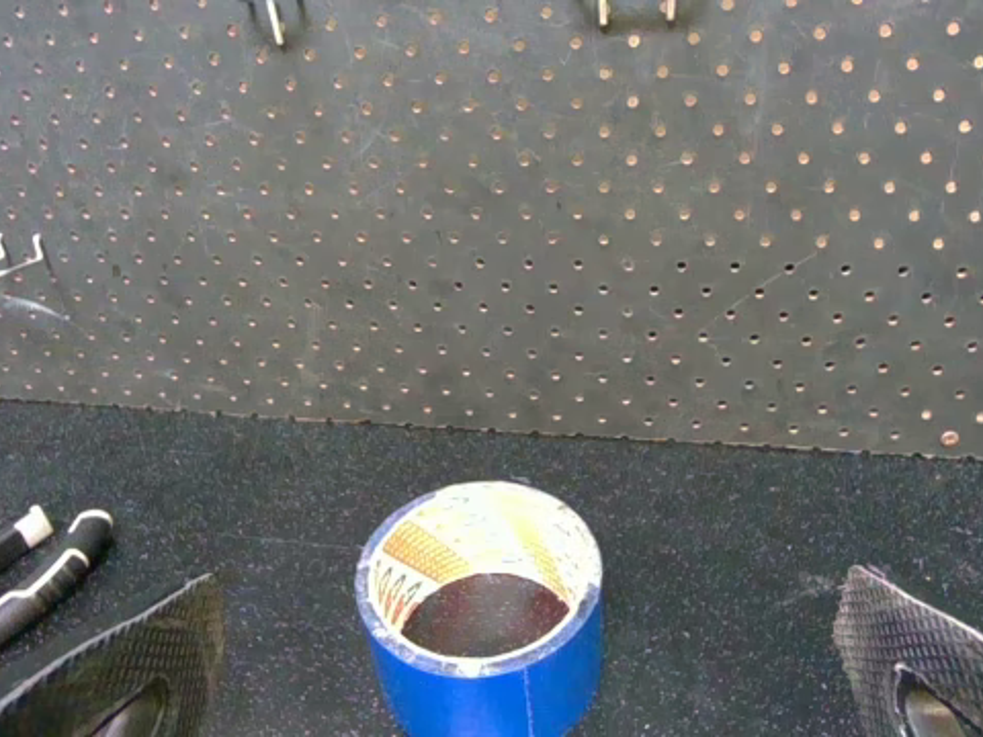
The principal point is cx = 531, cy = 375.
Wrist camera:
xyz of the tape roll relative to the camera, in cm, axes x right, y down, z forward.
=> (-1.8, 6.9, 29.1)
